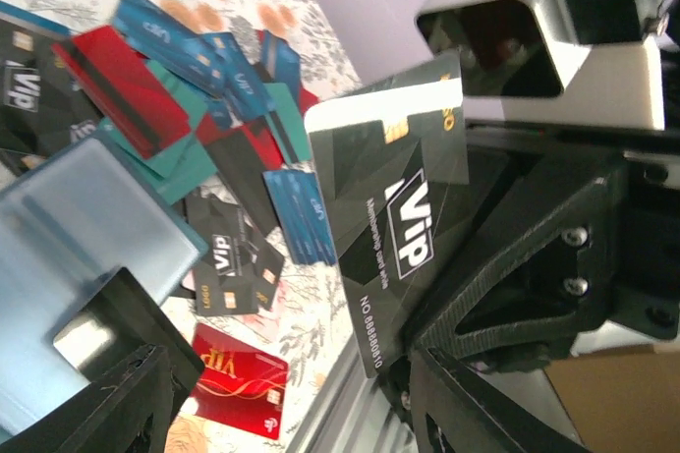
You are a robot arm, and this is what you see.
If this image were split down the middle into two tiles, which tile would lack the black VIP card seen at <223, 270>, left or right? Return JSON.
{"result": "right"}
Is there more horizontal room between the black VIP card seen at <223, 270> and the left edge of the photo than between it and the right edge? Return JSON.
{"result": "no"}
